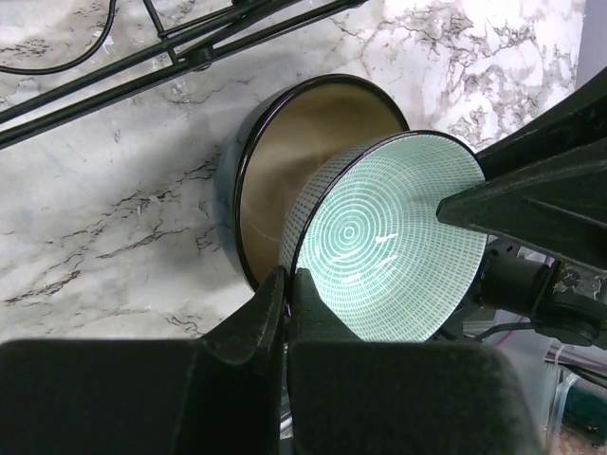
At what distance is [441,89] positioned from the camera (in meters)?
0.335

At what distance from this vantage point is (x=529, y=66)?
435mm

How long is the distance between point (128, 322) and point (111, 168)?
82 millimetres

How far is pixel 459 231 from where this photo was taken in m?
0.185

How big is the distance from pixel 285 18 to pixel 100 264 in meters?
0.176

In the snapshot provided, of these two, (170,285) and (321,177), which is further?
(170,285)

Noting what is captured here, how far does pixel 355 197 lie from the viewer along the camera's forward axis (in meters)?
0.180

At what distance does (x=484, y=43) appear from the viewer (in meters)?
0.365

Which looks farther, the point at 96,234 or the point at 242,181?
the point at 96,234

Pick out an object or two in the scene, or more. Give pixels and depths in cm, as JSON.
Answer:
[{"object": "teal bowl", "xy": [389, 246], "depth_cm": 19.6}]

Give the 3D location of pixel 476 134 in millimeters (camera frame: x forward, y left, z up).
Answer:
(386, -178, 102)

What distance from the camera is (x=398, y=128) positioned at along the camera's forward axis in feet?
0.670

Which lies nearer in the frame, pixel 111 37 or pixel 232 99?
pixel 111 37

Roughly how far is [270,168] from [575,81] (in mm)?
575

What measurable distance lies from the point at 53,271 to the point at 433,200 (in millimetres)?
185

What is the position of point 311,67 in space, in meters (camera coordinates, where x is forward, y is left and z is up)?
(0.242, -0.003, 0.108)

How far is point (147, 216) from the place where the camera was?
19.4cm

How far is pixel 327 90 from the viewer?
174 mm
